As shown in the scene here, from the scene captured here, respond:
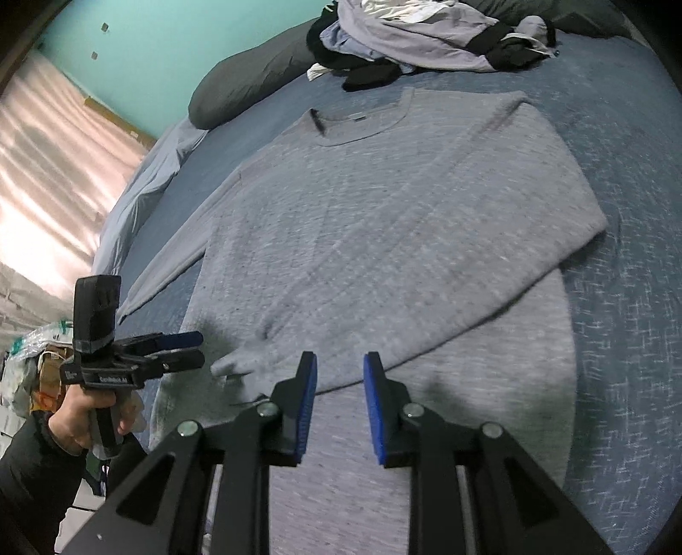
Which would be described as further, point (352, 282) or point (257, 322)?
point (257, 322)

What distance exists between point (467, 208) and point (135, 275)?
0.822 meters

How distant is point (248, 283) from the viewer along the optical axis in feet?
1.014

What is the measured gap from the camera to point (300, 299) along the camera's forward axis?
0.825ft

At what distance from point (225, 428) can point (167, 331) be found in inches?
15.78

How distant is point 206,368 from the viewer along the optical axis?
28.7cm

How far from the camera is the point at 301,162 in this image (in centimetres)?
36.8

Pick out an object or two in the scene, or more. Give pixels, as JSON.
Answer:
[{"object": "turquoise wall", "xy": [170, 51]}]

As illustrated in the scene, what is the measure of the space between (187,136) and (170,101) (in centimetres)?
47.2

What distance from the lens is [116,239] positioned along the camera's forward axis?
0.717 metres

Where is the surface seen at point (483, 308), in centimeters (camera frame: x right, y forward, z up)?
(9.7, 15.7, -0.9)

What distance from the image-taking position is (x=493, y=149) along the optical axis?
193 millimetres

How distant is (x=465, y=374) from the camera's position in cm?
14.9

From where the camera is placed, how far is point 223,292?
331 millimetres

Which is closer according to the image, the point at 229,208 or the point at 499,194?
the point at 499,194

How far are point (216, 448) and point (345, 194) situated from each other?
27.3cm

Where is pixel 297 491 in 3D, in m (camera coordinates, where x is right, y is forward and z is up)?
(-0.033, 0.164, -0.156)

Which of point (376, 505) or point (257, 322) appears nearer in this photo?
point (376, 505)
